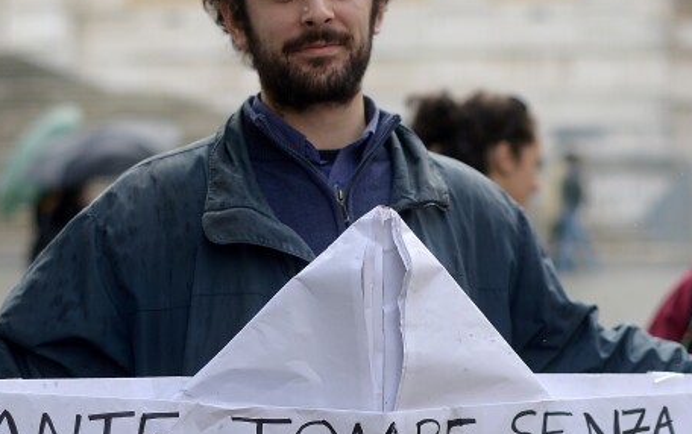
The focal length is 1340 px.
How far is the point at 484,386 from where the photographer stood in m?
2.34

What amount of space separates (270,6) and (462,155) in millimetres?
1444

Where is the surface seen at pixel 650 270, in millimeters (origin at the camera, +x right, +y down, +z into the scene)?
(4496, 796, 19722)

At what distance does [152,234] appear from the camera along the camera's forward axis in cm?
228

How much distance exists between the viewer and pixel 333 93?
2350 mm

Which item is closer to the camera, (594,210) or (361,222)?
(361,222)

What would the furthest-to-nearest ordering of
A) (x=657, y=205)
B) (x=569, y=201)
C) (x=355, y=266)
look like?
1. (x=657, y=205)
2. (x=569, y=201)
3. (x=355, y=266)

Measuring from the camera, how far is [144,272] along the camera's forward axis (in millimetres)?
2269

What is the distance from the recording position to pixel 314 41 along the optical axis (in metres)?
2.37

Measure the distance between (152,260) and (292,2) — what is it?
529mm

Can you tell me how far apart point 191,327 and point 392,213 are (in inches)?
15.4

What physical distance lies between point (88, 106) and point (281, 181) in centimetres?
2285

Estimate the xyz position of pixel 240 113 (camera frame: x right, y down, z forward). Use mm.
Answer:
(-190, -187, 2415)

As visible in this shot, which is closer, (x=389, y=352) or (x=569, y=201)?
(x=389, y=352)

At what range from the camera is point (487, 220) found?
2473 mm

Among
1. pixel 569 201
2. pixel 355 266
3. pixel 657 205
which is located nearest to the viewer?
pixel 355 266

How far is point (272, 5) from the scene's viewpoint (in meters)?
2.41

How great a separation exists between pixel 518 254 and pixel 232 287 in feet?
1.91

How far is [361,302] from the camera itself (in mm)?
2198

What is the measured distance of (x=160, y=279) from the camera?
7.45 feet

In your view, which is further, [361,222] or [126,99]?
[126,99]

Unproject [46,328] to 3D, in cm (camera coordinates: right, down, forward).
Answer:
(-51, 19, 229)

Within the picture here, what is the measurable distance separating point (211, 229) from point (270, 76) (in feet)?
1.09
